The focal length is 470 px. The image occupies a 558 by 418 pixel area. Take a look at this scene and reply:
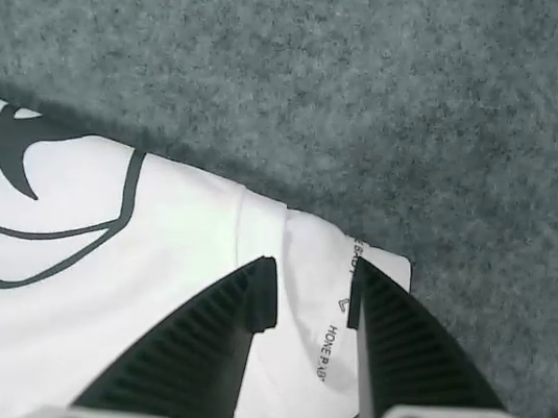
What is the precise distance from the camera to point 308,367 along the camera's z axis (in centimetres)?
18.5

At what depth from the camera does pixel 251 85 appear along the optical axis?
191 millimetres

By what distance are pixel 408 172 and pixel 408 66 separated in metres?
0.045

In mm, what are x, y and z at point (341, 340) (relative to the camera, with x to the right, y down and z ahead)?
(25, 52, 186)

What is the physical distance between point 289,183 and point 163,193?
5.0 cm

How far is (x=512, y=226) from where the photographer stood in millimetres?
204

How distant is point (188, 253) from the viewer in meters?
0.184

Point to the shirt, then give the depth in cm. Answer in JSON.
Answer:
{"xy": [122, 257], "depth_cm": 18.5}

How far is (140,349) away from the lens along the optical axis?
3.75 inches

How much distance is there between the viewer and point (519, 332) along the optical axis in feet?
0.687

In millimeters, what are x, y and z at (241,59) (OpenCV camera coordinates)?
(-15, -60, 190)

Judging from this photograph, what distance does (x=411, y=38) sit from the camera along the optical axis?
0.635ft

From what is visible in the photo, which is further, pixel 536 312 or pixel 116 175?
pixel 536 312

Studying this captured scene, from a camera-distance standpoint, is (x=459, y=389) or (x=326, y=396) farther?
(x=326, y=396)

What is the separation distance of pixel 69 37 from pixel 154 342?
0.138m

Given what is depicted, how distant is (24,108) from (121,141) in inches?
1.45

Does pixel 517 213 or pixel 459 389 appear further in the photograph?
pixel 517 213

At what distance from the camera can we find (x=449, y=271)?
20.4 centimetres
